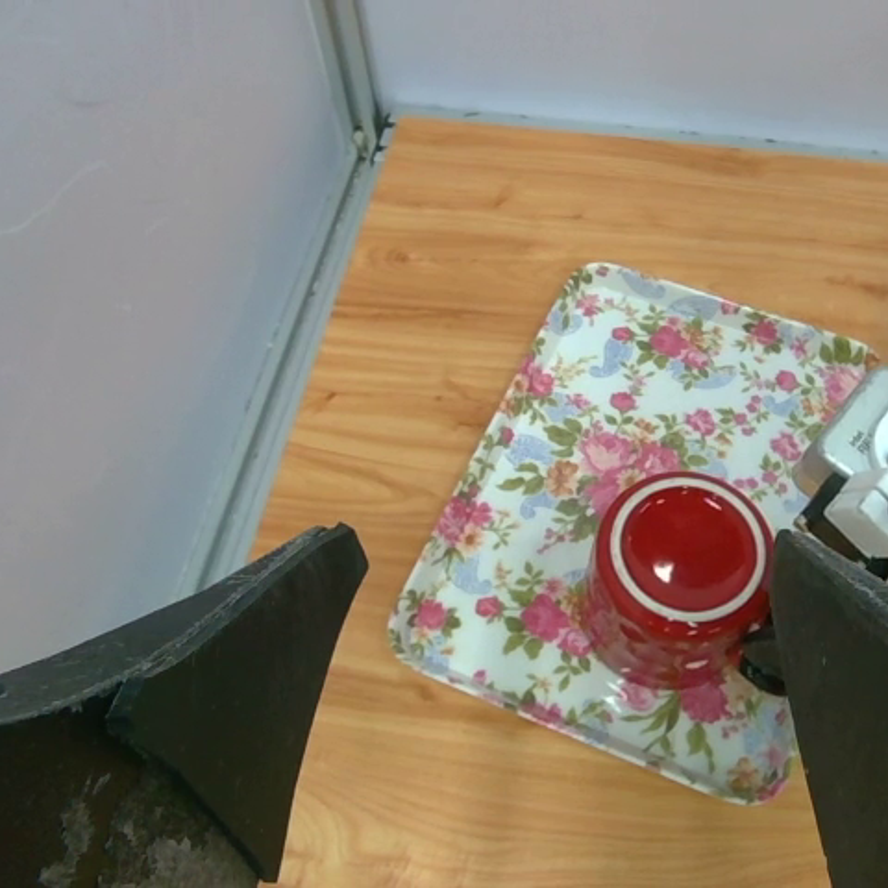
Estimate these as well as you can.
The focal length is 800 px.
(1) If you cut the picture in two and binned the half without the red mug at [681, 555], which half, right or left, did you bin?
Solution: left
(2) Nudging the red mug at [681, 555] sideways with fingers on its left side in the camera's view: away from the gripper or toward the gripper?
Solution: away from the gripper
